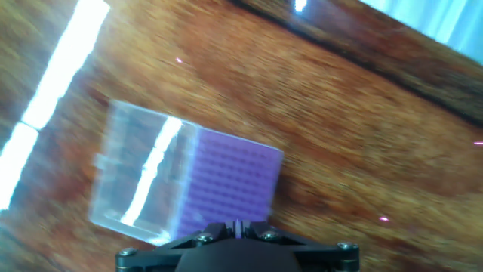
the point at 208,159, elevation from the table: 4.5 centimetres
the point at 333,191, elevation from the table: 0.0 centimetres
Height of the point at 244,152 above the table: 4.5 centimetres
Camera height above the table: 36.9 centimetres
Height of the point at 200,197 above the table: 4.5 centimetres
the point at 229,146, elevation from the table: 4.5 centimetres
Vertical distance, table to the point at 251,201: 4.5 centimetres
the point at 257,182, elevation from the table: 4.5 centimetres
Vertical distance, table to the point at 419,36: 0.0 centimetres
